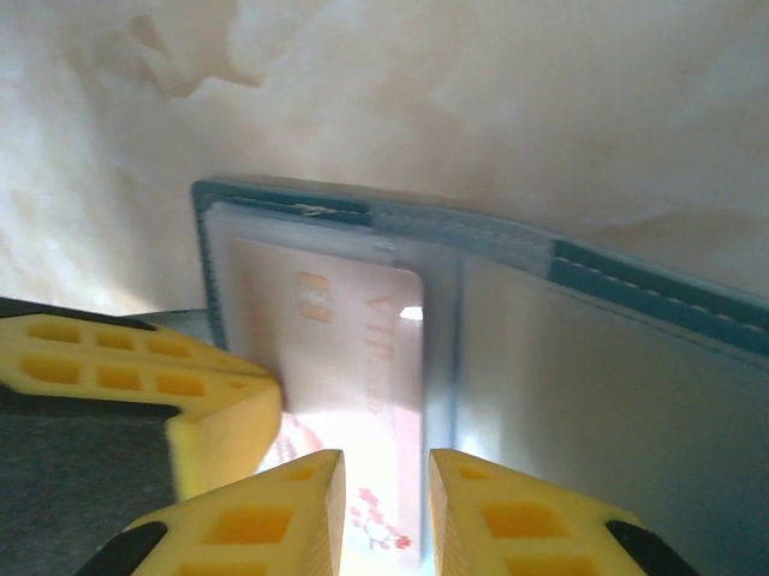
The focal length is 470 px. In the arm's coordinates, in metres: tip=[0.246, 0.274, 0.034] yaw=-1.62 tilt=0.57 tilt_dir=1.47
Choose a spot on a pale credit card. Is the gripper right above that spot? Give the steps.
Pale credit card: at (332, 323)
Going straight down, the gripper lands at: (426, 425)
Gap right in the image: about -0.025 m
Gap up in the image: about 0.020 m
Image right, in the arm's axes = (cos(yaw), sin(yaw)) = (cos(-1.62), sin(-1.62)) = (-0.049, -0.999)
Image up, in the arm's axes = (-sin(yaw), cos(yaw)) = (0.999, -0.049)
Move = gap right * image right + gap up * image up = -0.025 * (-0.049, -0.999) + 0.020 * (0.999, -0.049) = (0.021, 0.024) m
New position = tip + move = (0.246, 0.274) + (0.021, 0.024) = (0.267, 0.298) m
Length of the move = sqrt(0.021^2 + 0.024^2) = 0.032 m
Lined up (within 0.02 m)? 0.032 >= 0.02, so no
